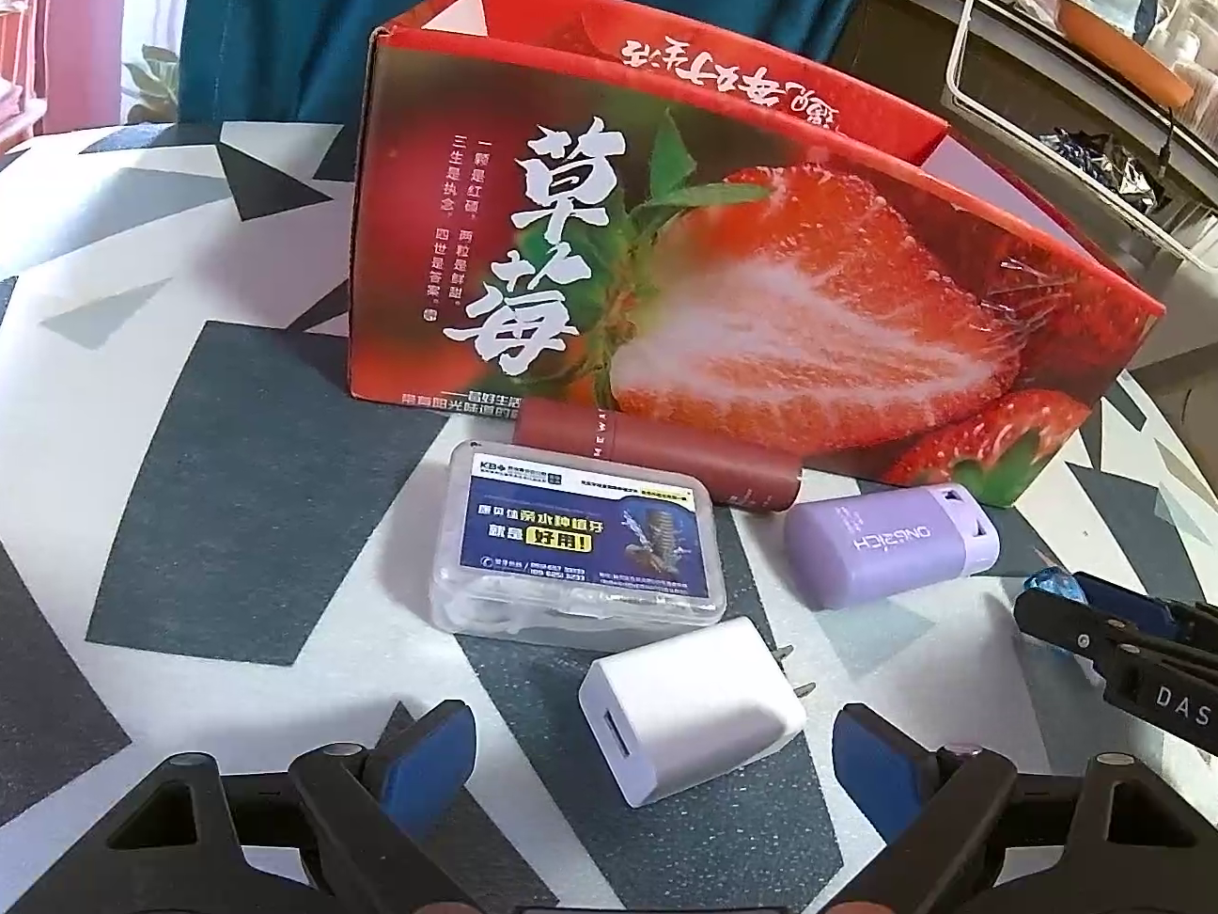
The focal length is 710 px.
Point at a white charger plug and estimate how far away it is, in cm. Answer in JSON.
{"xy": [678, 711], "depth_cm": 16.6}
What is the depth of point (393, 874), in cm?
6.7
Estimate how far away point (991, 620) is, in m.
0.262
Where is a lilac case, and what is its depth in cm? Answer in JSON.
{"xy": [871, 545], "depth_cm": 23.0}
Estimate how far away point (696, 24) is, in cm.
31.3
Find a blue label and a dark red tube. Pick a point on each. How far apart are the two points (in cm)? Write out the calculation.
Blue label: pixel (542, 520), depth ≈ 18.6 cm
Dark red tube: pixel (741, 474), depth ≈ 24.2 cm
Offset across the image ≈ 6.2 cm
Depth offset = 24.2 - 18.6 = 5.6 cm
Straight-line distance = sqrt(offset across the image^2 + depth offset^2) = sqrt(6.2^2 + 5.6^2) = 8.4 cm
